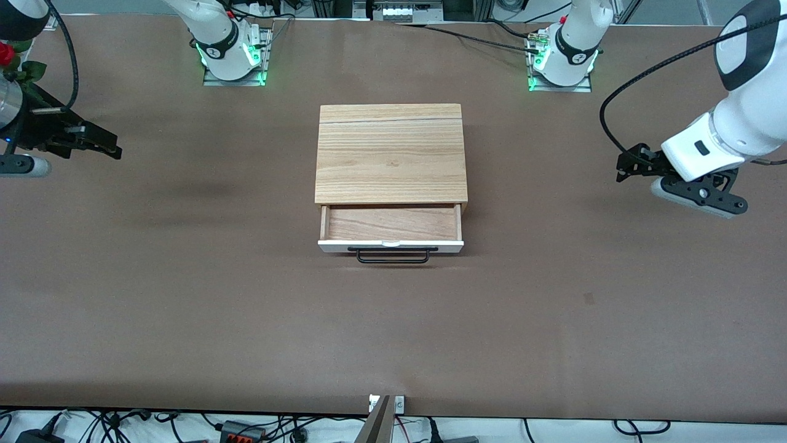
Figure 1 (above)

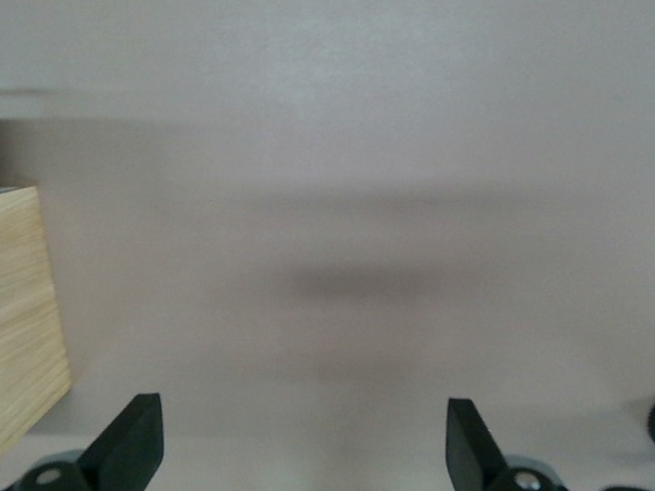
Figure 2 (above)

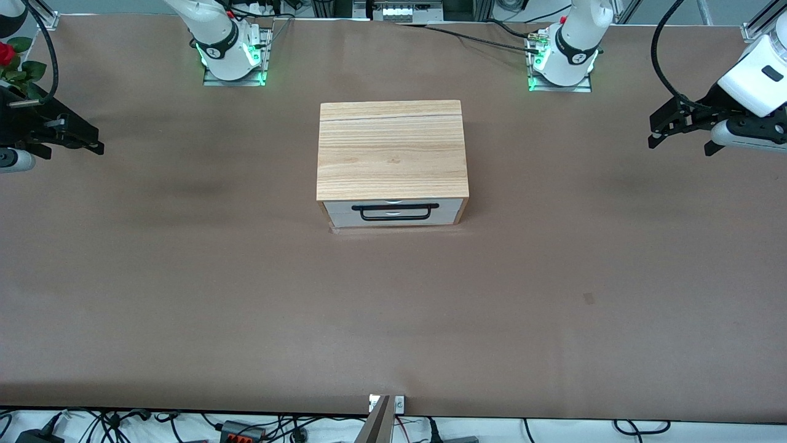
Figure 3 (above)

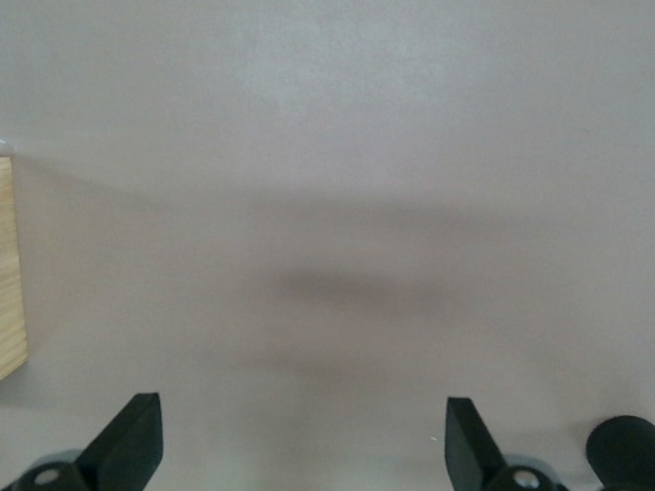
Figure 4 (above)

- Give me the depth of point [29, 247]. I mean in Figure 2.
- 54.4 cm
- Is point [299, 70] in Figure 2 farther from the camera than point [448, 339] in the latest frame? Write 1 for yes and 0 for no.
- 0
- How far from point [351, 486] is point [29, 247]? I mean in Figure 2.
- 49.0 cm
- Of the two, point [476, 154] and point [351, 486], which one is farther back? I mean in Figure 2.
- point [351, 486]
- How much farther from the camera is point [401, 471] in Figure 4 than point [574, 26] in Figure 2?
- 16.6 cm
